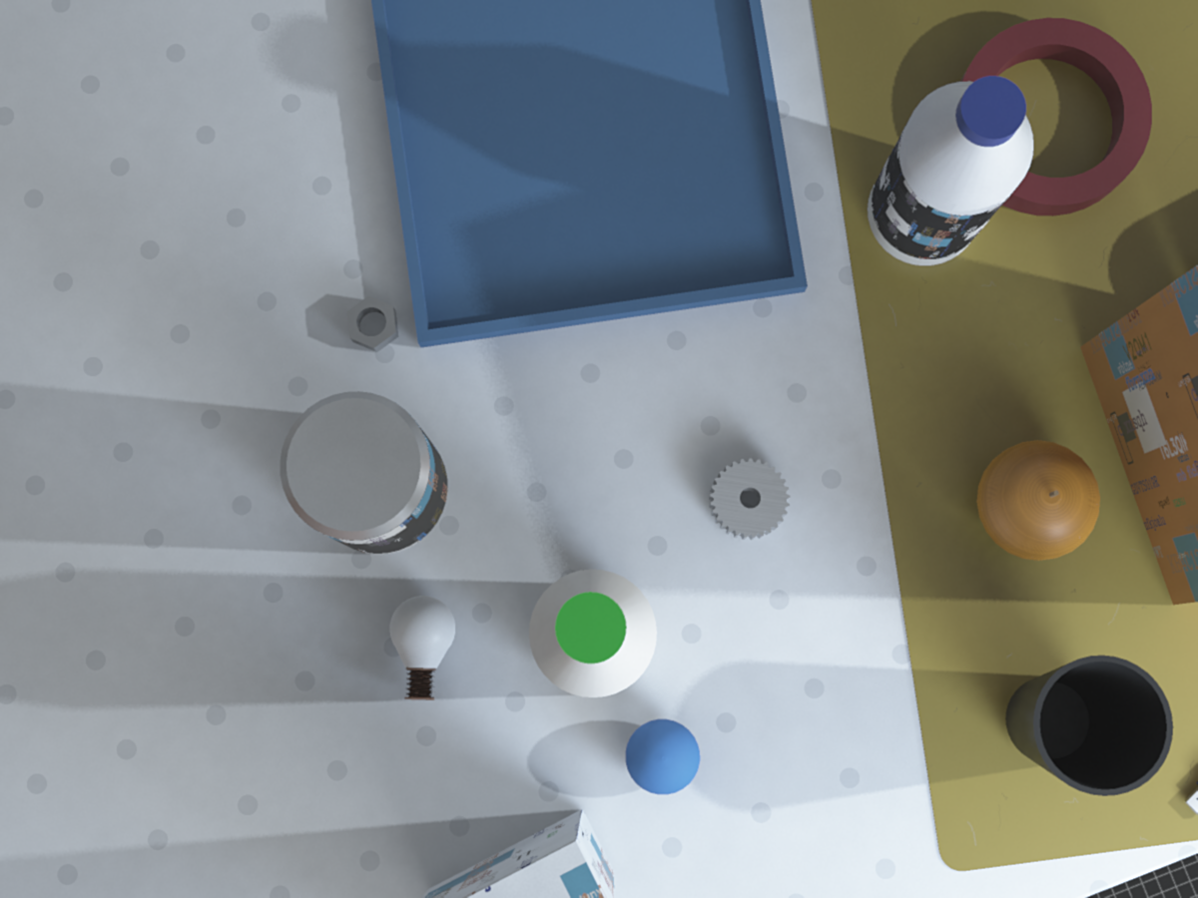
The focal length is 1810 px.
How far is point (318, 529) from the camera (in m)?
0.887
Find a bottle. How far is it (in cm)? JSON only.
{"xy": [592, 633], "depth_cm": 75.7}
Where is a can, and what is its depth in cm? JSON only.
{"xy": [363, 473], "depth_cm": 88.7}
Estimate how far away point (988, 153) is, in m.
0.851
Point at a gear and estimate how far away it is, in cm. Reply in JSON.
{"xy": [757, 484], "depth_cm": 97.8}
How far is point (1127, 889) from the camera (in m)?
1.893
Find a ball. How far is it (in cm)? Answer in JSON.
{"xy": [662, 756], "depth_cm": 93.9}
